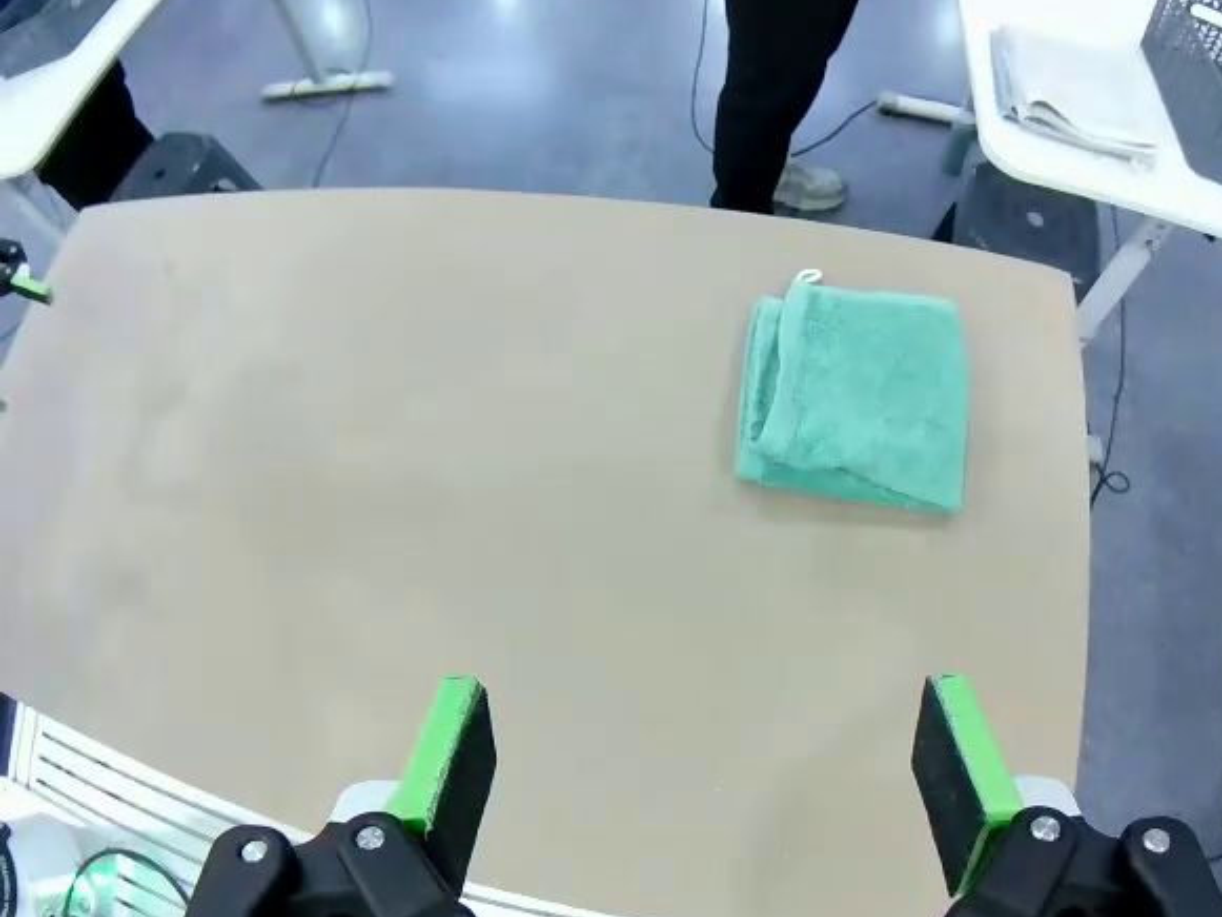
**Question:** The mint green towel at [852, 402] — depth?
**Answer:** 56.3 cm

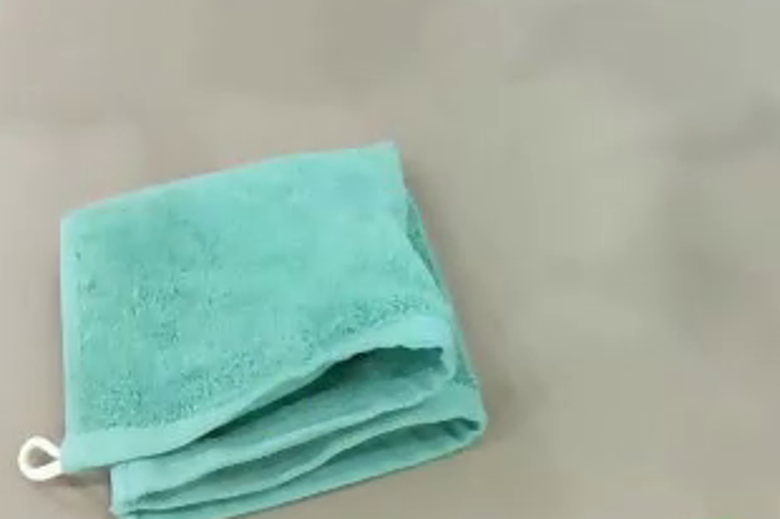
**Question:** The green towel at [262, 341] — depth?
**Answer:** 39.8 cm

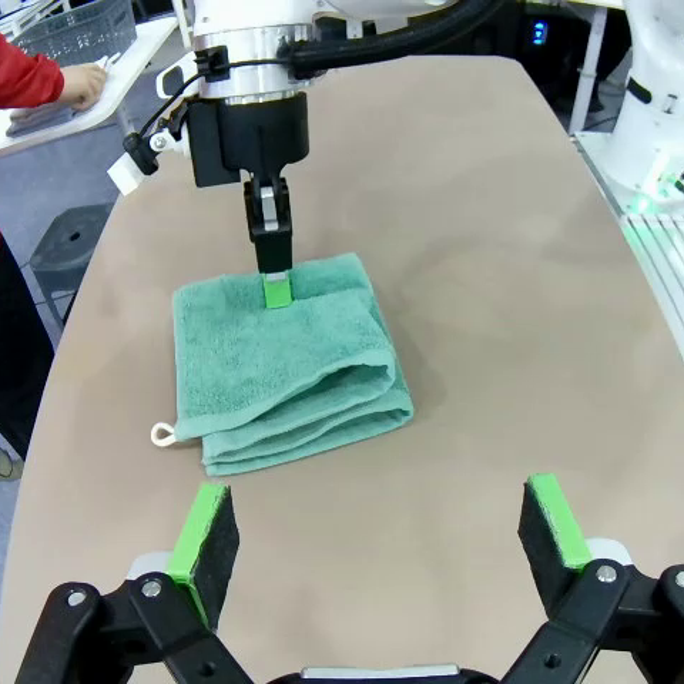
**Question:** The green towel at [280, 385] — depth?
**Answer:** 38.1 cm

